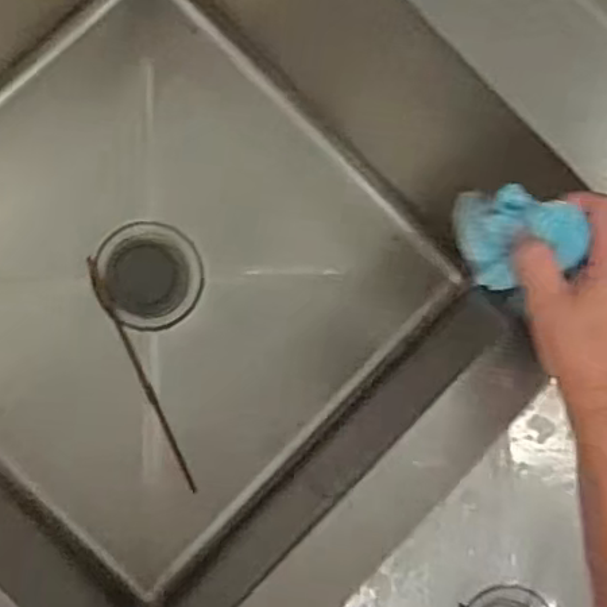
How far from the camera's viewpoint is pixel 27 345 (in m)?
0.782

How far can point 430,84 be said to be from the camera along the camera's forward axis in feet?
2.171

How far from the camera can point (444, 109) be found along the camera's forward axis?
2.186 ft

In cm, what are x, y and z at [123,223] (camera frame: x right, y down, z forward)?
(-19.6, -8.3, 82.6)

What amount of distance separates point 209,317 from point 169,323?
0.143 ft

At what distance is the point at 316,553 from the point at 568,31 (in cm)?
43.7

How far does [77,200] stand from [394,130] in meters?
0.345

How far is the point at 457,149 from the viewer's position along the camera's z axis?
2.235 ft

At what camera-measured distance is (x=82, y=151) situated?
837 millimetres

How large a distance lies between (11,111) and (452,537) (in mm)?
654

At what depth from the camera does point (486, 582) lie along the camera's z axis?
0.842 m

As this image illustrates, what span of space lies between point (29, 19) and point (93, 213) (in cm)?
20.1

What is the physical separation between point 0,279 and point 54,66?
23.6 centimetres

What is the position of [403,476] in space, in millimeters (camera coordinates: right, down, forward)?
(69, 124, 542)

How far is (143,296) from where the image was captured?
2.655ft

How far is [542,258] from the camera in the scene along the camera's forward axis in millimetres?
501

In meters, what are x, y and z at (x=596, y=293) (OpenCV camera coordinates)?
(0.176, -0.004, 0.482)

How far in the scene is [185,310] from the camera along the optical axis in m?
0.820
